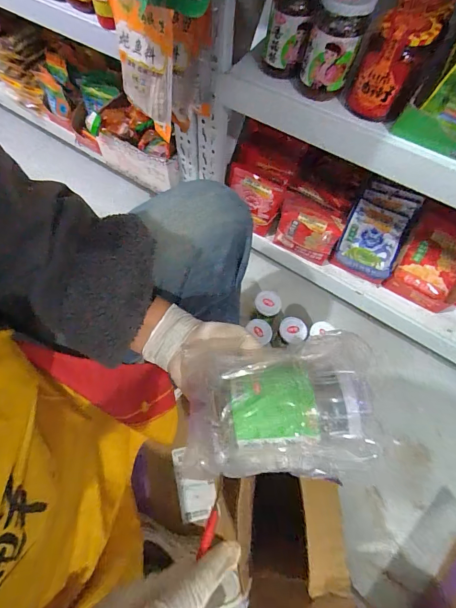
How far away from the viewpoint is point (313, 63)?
0.390 meters

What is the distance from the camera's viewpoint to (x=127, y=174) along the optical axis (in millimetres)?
792

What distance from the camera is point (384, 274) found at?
70.4 cm

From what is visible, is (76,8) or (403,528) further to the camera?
(403,528)

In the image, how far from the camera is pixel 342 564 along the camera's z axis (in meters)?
0.457

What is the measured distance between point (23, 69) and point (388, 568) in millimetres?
1375

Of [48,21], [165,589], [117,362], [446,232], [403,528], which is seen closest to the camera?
[165,589]

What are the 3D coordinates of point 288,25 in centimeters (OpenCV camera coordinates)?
(7.3, -34.5, 37.3)

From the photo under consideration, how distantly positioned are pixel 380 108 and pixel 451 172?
112 millimetres

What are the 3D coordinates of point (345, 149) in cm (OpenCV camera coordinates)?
(15.8, -21.7, 45.0)

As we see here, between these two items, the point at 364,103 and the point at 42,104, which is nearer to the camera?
the point at 364,103

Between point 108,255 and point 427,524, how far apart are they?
83.7cm

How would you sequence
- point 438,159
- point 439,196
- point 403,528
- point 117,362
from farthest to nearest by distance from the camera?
point 403,528, point 439,196, point 438,159, point 117,362

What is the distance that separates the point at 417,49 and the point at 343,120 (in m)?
0.107

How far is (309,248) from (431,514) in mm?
590

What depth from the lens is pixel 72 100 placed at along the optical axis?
2.521 feet

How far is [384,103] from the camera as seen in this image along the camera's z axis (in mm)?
393

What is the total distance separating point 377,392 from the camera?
867 mm

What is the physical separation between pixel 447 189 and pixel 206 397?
383 millimetres

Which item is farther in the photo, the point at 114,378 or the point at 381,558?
the point at 381,558

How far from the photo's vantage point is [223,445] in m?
0.287

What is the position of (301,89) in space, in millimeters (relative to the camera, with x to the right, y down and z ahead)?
(99, -299, 433)

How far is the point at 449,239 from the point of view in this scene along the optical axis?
70.2cm
